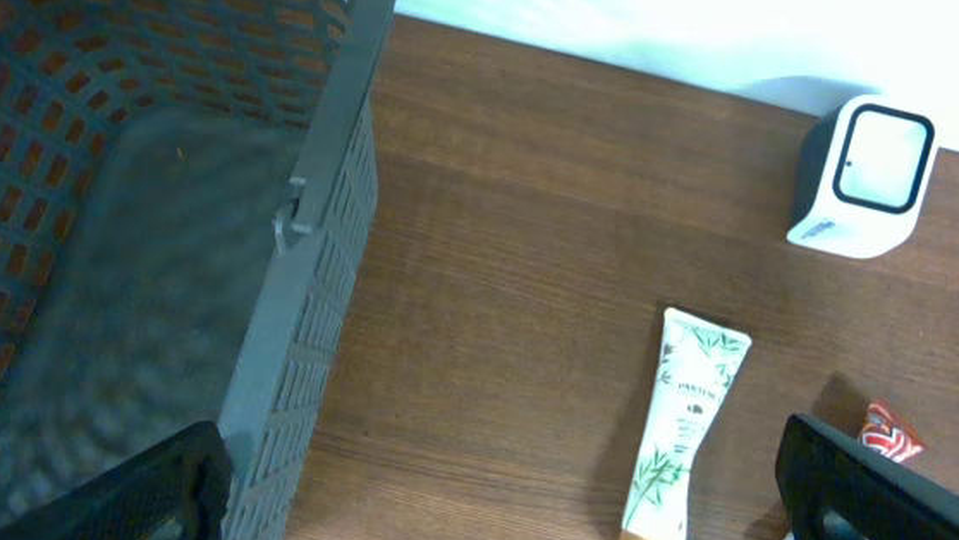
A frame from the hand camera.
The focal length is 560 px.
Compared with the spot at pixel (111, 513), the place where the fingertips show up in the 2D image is higher.
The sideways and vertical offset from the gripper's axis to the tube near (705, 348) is 6.7 inches right and 8.5 inches down.
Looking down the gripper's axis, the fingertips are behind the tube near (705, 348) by 13.0 inches.
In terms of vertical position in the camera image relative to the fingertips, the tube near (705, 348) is further up.
